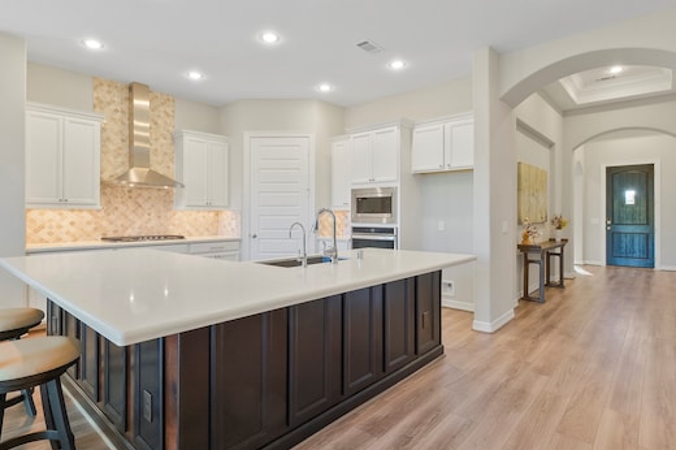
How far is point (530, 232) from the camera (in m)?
5.799
